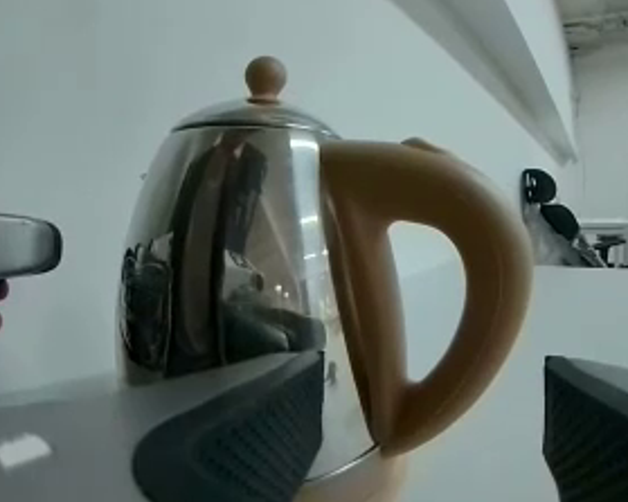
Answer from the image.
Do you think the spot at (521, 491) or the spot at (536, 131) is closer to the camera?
spot at (521, 491)
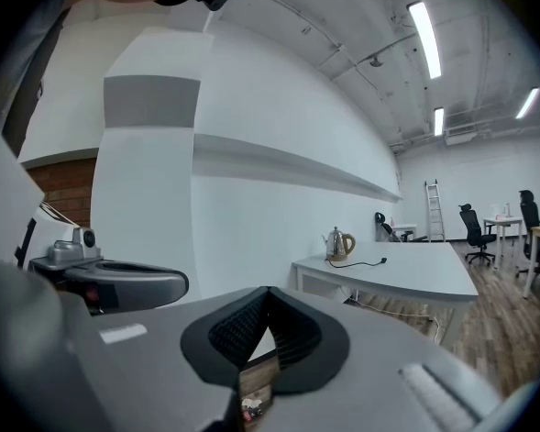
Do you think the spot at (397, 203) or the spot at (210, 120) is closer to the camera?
spot at (210, 120)
